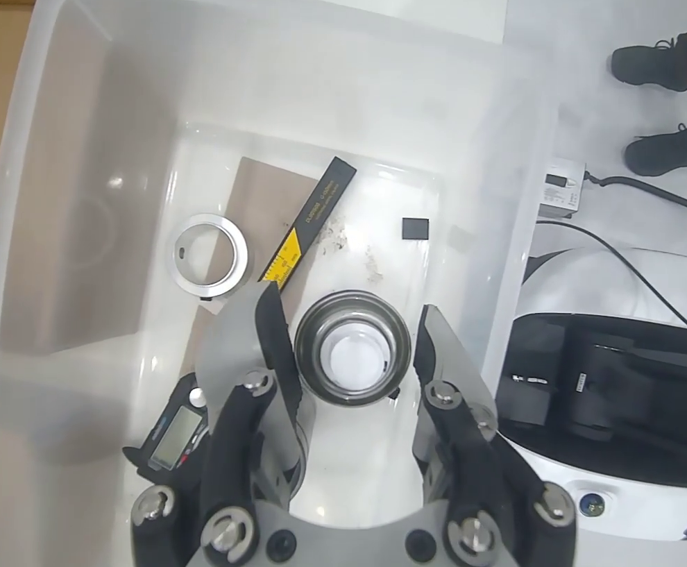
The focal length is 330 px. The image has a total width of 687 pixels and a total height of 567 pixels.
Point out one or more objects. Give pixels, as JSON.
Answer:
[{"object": "machined metal ring", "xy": [212, 265]}, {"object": "spray can", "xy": [355, 364]}]

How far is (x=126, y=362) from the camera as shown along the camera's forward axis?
0.654 feet

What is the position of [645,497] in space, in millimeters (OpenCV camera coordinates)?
(582, 408, 551)

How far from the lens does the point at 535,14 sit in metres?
0.942

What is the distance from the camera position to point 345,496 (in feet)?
0.692

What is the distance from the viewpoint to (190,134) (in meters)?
0.214

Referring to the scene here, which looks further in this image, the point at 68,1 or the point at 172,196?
the point at 172,196

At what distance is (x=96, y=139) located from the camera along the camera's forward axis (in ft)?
0.494

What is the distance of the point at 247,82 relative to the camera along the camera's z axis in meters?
0.170

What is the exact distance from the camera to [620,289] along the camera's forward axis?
0.583m

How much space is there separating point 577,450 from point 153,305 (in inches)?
31.02

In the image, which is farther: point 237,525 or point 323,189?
point 323,189

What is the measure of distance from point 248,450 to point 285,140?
0.190 m

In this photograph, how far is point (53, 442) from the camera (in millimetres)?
148

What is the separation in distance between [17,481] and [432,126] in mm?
256

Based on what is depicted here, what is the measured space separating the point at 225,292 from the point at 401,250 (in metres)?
0.113

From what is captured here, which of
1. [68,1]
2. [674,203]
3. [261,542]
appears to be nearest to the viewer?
[261,542]

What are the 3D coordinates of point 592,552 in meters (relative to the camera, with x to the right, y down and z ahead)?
(0.768, 0.822, 0.874)
